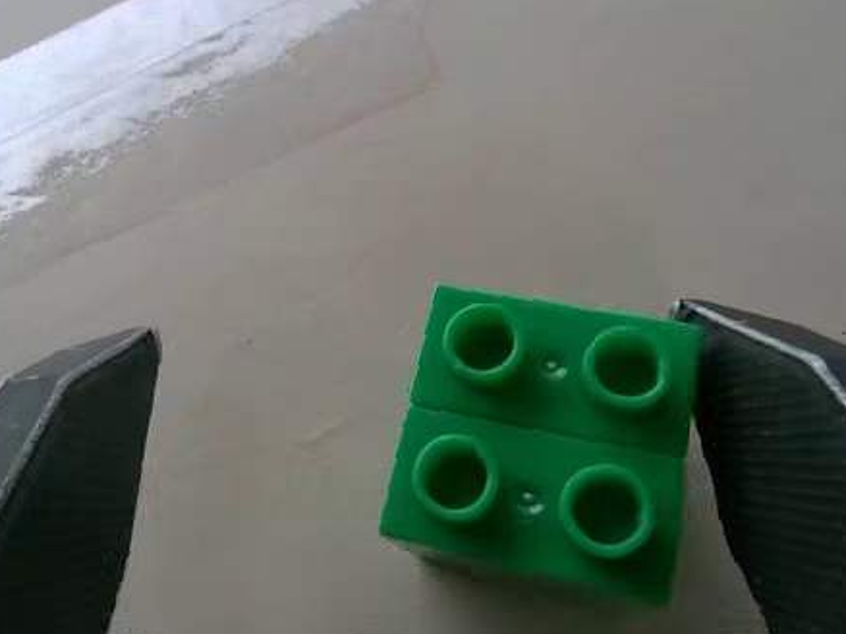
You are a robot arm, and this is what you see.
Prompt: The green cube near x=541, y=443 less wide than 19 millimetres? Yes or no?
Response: No

